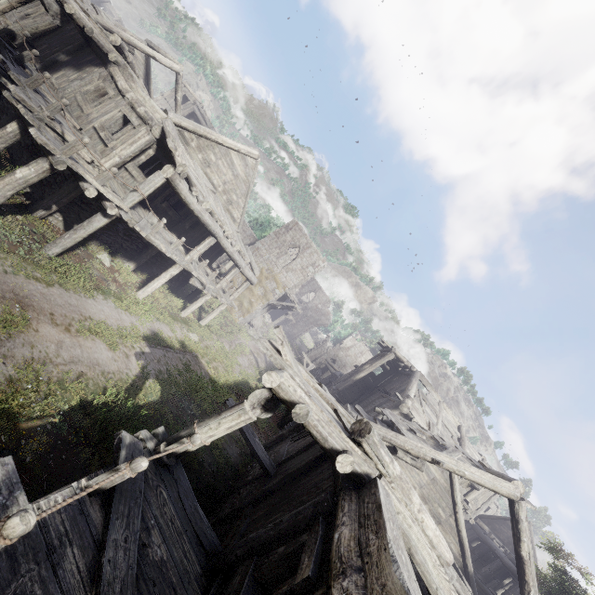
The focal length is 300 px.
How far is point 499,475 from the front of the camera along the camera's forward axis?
995 centimetres

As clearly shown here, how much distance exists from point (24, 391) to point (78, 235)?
5.95 metres

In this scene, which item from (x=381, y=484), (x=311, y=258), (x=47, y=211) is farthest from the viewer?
(x=311, y=258)

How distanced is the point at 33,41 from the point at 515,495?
26.8 metres

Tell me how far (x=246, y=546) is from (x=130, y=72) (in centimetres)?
1686

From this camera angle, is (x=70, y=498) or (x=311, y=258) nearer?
(x=70, y=498)

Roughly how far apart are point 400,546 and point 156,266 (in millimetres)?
17115

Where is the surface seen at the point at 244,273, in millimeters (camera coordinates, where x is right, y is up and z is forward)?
(-3493, 1549, 19438)

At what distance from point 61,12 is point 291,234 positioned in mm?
22519

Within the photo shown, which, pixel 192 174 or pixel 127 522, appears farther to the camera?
pixel 192 174

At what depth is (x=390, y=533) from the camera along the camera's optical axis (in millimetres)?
3504

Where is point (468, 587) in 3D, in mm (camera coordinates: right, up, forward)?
(5761, -9780, 10047)

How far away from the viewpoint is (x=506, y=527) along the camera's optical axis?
2638cm

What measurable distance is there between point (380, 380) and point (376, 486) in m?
23.3

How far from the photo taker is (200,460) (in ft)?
34.7

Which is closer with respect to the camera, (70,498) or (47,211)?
(70,498)

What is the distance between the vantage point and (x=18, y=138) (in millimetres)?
8977

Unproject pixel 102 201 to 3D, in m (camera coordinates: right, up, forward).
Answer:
(-6.43, 3.18, 9.82)

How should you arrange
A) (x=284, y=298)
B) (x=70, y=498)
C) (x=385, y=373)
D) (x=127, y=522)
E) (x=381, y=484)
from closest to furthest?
(x=70, y=498)
(x=127, y=522)
(x=381, y=484)
(x=385, y=373)
(x=284, y=298)

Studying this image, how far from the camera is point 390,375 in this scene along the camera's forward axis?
87.8ft

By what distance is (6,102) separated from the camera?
12.6 m

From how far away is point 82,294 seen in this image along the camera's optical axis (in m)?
9.94

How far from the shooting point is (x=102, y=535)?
12.1 ft
